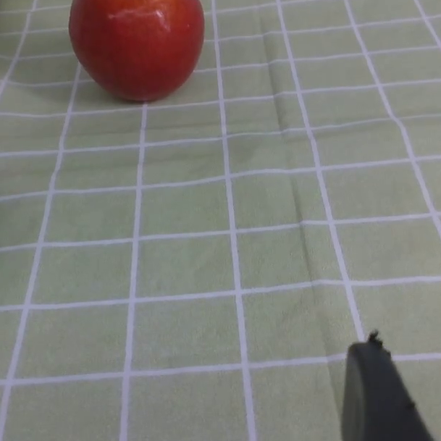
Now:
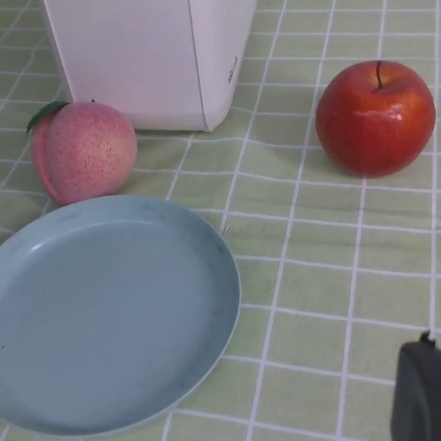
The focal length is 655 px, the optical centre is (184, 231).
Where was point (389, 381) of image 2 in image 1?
[187, 296]
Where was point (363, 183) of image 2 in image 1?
[144, 106]
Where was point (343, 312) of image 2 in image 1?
[127, 233]
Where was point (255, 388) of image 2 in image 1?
[16, 339]
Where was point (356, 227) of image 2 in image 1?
[138, 146]
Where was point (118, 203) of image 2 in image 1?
out of view
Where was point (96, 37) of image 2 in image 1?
out of view
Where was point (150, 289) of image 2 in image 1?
out of view
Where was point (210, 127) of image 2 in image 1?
out of view
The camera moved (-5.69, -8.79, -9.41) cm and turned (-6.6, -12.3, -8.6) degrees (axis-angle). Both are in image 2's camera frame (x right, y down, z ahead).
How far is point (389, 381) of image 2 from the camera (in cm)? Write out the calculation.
Match in image 1: (187, 296)
Lens distortion: small
Corrected for the turn = (187, 296) rotated by (6.6, 12.3, 8.6) degrees = (325, 231)
Shift in y = 231 − 381 = -150 px
Pixels from centre = 231 − 231 = 0 px
Depth = (focal length × move down − pixels from centre × move ahead) / shift = (655 × (-8.79) − 0 × (-9.41)) / (-150) = (-5757.45 − 0) / (-150) = -5757.45 / (-150) = 38.4 cm
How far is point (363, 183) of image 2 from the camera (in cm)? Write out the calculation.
Match in image 1: (144, 106)
Lens distortion: small
Corrected for the turn = (144, 106) rotated by (6.6, 12.3, 8.6) degrees = (312, 29)
Shift in y = 29 − 183 = -154 px
Pixels from centre = 29 − 231 = -202 px
Depth = (focal length × move down − pixels from centre × move ahead) / shift = (655 × (-8.79) − (-202) × (-9.41)) / (-154) = (-5757.45 − 1900.82) / (-154) = -7658.27 / (-154) = 49.7 cm
